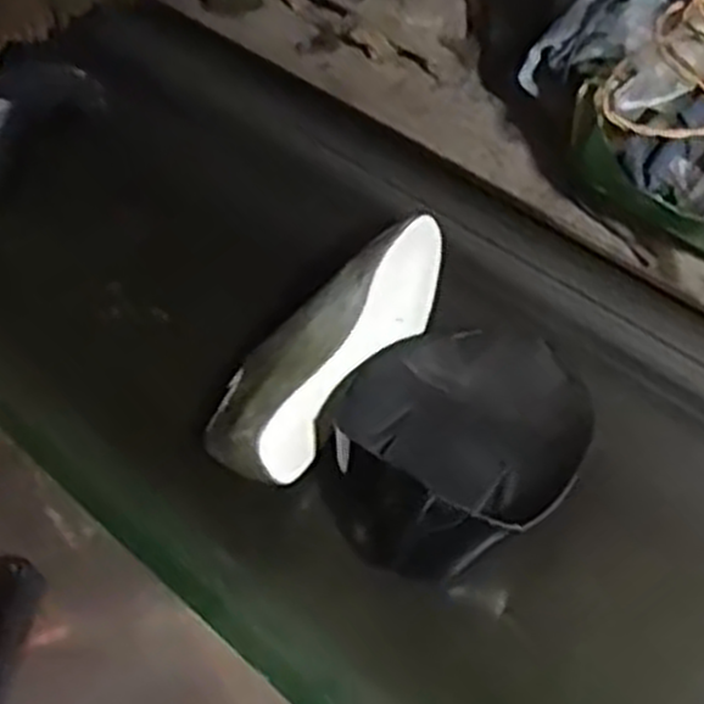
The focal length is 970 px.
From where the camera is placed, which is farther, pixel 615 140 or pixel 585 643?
pixel 615 140

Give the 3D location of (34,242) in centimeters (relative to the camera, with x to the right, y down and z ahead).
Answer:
(-35.6, -12.1, 112.7)

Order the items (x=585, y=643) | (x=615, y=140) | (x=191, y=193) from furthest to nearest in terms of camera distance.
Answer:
(x=191, y=193)
(x=615, y=140)
(x=585, y=643)

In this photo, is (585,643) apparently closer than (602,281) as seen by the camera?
Yes

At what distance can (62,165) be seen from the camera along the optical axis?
1.030 meters

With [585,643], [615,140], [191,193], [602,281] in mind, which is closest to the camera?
[585,643]

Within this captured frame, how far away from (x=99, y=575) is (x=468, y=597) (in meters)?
0.264

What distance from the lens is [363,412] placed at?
77.6cm

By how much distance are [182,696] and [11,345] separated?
0.693 m

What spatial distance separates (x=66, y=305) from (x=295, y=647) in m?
0.622

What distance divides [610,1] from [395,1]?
0.403 meters

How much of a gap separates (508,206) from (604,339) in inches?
6.77

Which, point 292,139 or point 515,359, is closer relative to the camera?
point 515,359

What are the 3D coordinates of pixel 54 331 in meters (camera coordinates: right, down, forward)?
(-0.356, -0.022, 1.194)

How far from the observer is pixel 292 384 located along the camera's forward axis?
0.749m

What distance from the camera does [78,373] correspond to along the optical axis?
1.222 meters

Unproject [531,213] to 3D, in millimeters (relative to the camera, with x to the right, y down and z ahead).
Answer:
(180, -136, 969)

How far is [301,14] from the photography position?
153.2 centimetres

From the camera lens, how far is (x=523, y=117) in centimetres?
106.3

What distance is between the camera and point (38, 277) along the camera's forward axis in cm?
115.8

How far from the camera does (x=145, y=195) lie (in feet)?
3.654

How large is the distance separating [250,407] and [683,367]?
0.430 meters

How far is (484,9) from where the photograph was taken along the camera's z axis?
117.0 centimetres
